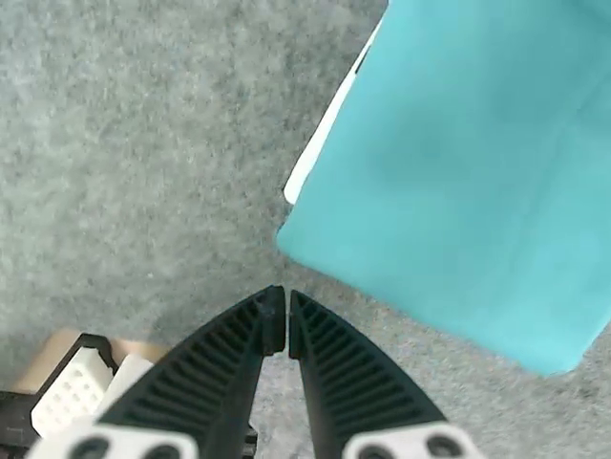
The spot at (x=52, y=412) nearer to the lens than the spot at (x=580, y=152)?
no

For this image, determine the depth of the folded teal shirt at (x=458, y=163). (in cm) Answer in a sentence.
The camera is separated from the folded teal shirt at (x=458, y=163) by 15.8 centimeters.

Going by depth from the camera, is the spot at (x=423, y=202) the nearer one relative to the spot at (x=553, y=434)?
yes

